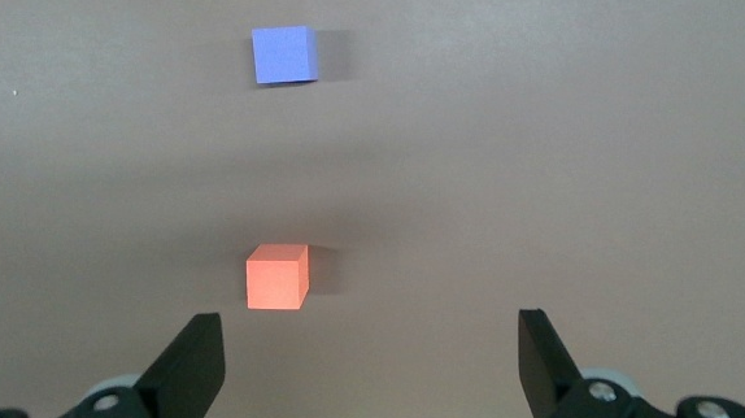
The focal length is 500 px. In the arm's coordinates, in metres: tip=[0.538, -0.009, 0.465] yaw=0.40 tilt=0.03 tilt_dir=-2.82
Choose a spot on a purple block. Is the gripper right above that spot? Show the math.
Purple block: at (283, 56)
Spot straight below the gripper: (401, 142)
Gap right in the image ≈ -0.127 m
Gap up in the image ≈ 0.106 m
Image right, in the arm's axes = (cos(yaw), sin(yaw)) = (cos(0.40), sin(0.40)) = (0.921, 0.389)
Image up, in the arm's axes = (-sin(yaw), cos(yaw)) = (-0.389, 0.921)
Move = gap right · image right + gap up · image up = -0.127 · (0.921, 0.389) + 0.106 · (-0.389, 0.921) = (-0.158, 0.048) m
New position = tip + move = (0.538, -0.009) + (-0.158, 0.048) = (0.380, 0.039) m
Distance to move = √((-0.158)² + 0.048²) = 0.165 m
Lined up (within 0.02 m)? 0.165 ≥ 0.02, so no
